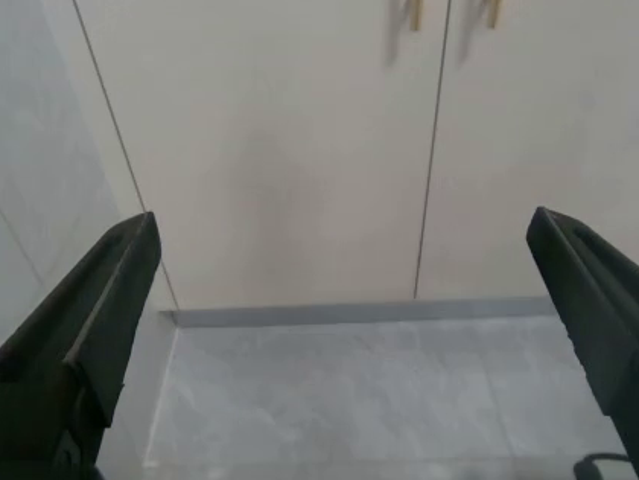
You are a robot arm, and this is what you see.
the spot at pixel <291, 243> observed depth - 0.717 metres
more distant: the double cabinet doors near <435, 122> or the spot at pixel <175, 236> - the spot at pixel <175, 236>
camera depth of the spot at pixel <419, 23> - 0.523 metres
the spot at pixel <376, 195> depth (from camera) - 0.666 metres
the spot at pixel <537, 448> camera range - 0.739 metres
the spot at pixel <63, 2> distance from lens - 0.497 metres
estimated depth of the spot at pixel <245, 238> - 0.712 metres
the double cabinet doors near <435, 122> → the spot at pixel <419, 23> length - 0.120 metres
